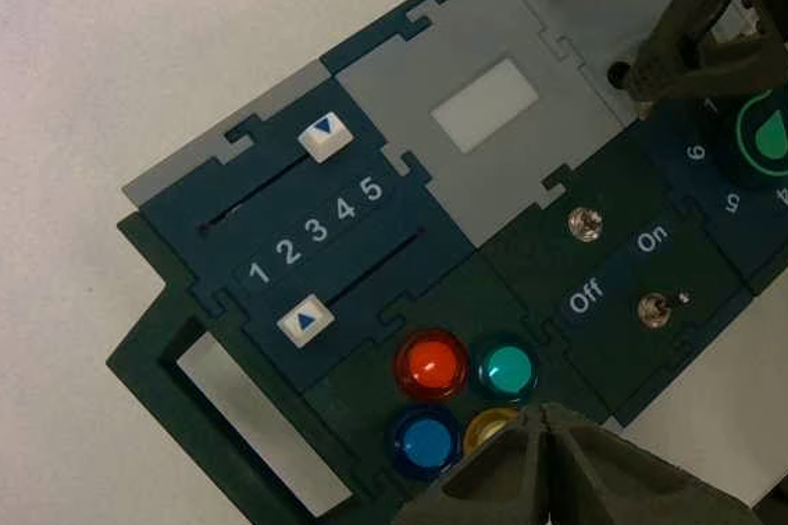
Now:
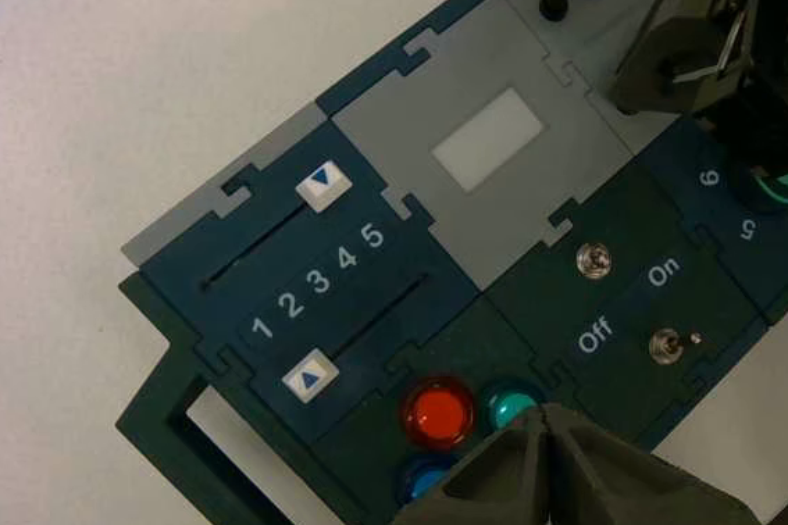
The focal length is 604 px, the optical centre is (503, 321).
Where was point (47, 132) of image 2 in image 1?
[48, 93]
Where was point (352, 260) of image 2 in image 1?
[350, 211]
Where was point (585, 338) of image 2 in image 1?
[576, 298]
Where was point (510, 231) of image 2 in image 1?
[505, 192]
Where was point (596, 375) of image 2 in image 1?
[587, 335]
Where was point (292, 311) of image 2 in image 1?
[289, 258]
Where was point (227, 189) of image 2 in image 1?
[230, 137]
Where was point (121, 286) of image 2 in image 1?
[120, 225]
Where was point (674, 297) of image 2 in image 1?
[662, 263]
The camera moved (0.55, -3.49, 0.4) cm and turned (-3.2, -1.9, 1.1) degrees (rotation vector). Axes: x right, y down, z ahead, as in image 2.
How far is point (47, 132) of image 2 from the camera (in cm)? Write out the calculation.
Match in image 1: (48, 93)
Lens distortion: small
Corrected for the turn = (48, 93) rotated by (3.2, 1.9, -1.1) degrees = (64, 68)
Shift in y = 68 - 132 = -64 px
Pixels from centre = 68 - 321 = -253 px
Depth = (focal length · move down - pixels from centre · move ahead) / shift = (604 · (-3.49) - (-253) · 0.4) / (-64) = (-2107.96 - (-101.2)) / (-64) = -2006.76 / (-64) = 31.4 cm
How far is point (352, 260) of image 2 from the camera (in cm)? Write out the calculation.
Match in image 1: (350, 211)
Lens distortion: small
Corrected for the turn = (350, 211) rotated by (3.2, 1.9, -1.1) degrees = (367, 180)
Shift in y = 180 - 260 = -80 px
Pixels from centre = 180 - 321 = -141 px
Depth = (focal length · move down - pixels from centre · move ahead) / shift = (604 · (-3.49) - (-141) · 0.4) / (-80) = (-2107.96 - (-56.4)) / (-80) = -2051.56 / (-80) = 25.6 cm
